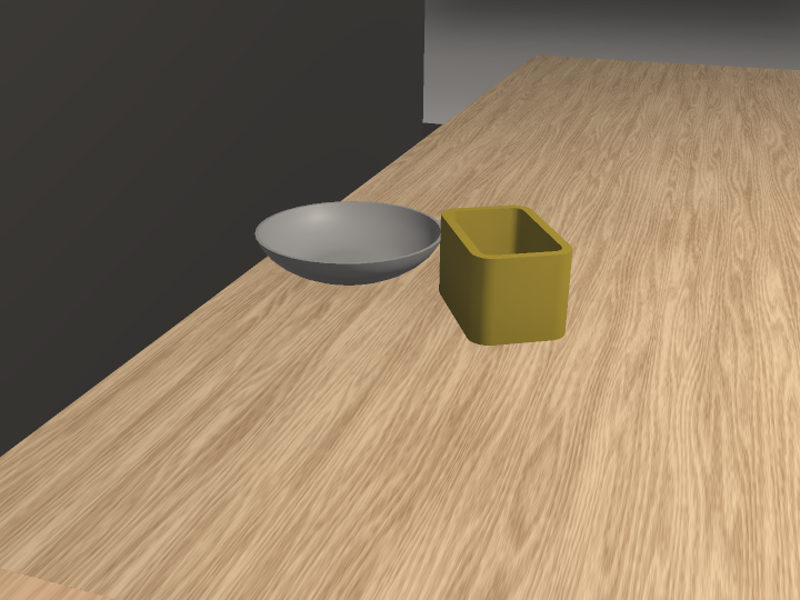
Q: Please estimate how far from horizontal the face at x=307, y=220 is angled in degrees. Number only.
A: 54
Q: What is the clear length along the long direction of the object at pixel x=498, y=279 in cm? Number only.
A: 10.9
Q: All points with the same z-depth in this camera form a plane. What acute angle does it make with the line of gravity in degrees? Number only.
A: 24
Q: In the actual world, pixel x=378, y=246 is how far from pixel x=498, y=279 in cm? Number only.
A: 23.0
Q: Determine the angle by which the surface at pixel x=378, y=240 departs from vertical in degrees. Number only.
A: 60
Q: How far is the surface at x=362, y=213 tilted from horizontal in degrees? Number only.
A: 58
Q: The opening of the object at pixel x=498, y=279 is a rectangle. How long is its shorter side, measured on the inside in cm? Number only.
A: 6.5
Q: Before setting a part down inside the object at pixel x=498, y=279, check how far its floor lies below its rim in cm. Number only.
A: 6.4
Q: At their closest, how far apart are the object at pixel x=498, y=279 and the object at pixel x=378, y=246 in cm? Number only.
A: 0.8
